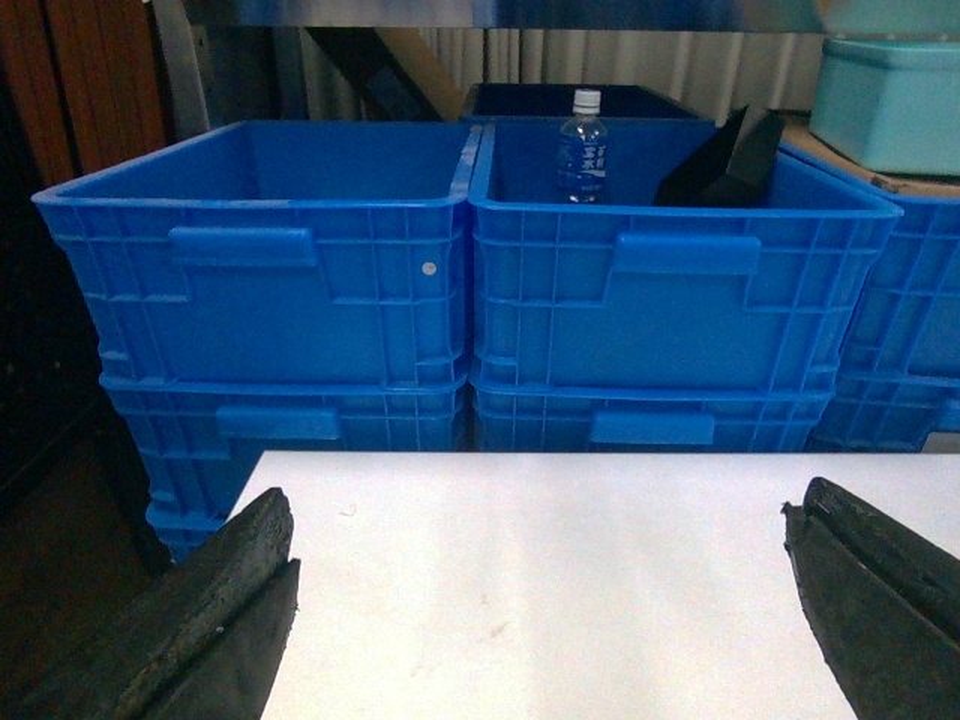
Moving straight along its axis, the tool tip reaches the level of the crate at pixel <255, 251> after 33.7 centimetres.
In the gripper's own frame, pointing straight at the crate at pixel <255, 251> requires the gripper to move down.
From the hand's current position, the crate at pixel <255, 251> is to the left.
